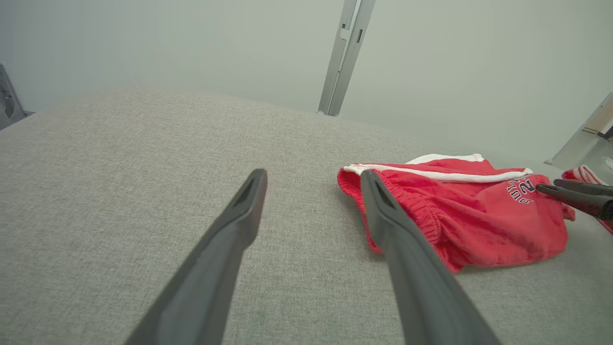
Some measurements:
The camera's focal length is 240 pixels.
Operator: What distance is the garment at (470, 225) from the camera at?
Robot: About 203 mm
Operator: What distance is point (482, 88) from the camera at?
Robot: About 759 mm
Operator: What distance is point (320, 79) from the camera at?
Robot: About 726 mm
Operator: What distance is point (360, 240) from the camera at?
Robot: About 218 mm
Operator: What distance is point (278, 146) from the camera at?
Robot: About 311 mm
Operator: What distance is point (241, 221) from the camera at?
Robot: About 76 mm
